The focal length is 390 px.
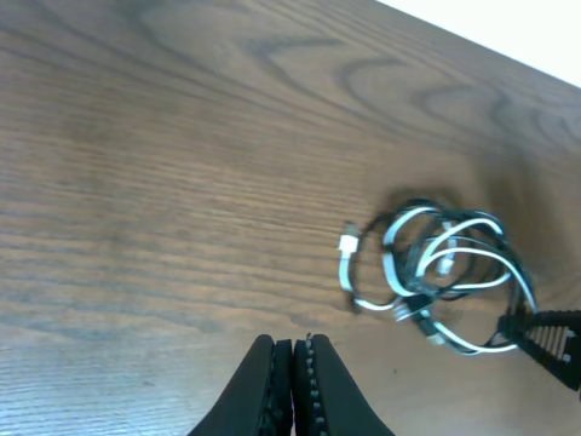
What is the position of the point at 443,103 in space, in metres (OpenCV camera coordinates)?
(0.185, -0.138, 0.471)

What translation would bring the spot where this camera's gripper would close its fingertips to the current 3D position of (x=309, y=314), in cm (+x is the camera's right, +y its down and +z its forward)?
(1.7, 5.3, 26.1)

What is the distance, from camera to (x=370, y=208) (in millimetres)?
402

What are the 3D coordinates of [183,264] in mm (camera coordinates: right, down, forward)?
(-84, 37, 309)

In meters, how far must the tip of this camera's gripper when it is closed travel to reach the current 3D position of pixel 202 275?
0.231

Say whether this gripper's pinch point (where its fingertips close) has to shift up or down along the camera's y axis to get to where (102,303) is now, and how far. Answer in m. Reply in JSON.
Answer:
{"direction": "down", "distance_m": 0.027}

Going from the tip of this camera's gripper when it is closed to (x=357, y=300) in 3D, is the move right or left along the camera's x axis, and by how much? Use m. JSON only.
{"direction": "right", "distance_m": 0.066}

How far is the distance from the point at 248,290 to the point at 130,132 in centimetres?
15.6

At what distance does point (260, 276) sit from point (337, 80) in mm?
212

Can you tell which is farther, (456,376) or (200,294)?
(456,376)

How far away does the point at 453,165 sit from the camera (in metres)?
0.467

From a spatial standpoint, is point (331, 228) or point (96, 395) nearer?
point (96, 395)

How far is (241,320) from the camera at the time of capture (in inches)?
12.85

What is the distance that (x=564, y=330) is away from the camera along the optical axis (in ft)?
1.152

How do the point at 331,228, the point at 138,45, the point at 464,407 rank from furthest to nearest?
the point at 464,407 > the point at 331,228 > the point at 138,45

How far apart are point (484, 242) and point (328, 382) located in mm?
434

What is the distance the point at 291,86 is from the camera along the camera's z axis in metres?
0.372

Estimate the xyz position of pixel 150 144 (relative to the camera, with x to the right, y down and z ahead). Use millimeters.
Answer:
(-109, -57, 307)

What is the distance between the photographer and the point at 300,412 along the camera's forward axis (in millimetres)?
77

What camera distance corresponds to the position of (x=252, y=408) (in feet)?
0.204

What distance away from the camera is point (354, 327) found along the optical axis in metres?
0.378

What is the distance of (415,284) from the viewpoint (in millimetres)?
399

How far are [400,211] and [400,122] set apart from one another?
0.099 metres

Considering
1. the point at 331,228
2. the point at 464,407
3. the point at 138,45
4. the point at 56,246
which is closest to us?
the point at 56,246

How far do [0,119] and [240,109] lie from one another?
0.571 feet

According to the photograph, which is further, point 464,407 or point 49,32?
point 464,407

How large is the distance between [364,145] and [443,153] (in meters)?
0.118
